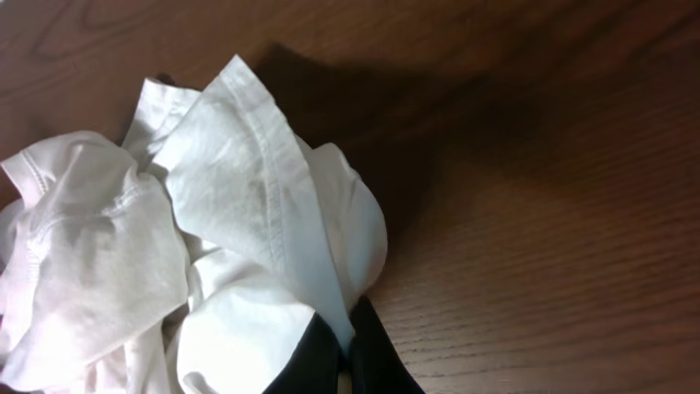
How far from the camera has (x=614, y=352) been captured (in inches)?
7.12

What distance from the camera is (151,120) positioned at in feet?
1.044

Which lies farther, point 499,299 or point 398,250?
point 398,250

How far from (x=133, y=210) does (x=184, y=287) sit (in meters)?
0.062

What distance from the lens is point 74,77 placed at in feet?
1.240

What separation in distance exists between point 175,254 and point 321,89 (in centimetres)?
15.3

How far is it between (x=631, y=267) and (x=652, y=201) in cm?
3.5

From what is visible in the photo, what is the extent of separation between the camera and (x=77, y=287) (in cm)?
21.5

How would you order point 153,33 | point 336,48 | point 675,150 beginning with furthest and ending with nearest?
point 153,33 → point 336,48 → point 675,150

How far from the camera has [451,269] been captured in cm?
21.5

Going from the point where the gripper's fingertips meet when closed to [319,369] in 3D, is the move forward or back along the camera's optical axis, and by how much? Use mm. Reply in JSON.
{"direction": "back", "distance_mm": 35}

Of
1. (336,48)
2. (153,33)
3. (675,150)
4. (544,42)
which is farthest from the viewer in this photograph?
(153,33)

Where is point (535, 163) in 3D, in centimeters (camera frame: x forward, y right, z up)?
(20.3, 10.8, 1.8)

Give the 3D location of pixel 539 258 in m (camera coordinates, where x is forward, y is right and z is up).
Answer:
(0.198, 0.108, -0.036)

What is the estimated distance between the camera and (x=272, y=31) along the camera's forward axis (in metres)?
0.282

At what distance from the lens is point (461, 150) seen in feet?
0.718

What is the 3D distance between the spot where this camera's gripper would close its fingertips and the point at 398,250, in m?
0.138

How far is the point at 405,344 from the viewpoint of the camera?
22.1cm

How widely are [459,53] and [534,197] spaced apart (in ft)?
0.330

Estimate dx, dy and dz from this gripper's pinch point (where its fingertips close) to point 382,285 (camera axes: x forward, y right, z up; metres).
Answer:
(0.135, 0.023, -0.023)

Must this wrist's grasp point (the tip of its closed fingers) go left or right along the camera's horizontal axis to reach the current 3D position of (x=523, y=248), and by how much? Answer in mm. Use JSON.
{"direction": "right", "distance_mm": 101}

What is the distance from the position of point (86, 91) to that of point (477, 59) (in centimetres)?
38.3

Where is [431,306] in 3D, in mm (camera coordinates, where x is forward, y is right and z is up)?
(218, 52, -69)

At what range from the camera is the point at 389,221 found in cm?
23.2

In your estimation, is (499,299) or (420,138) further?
(420,138)

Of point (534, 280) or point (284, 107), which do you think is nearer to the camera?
point (534, 280)

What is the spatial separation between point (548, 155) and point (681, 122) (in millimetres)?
61
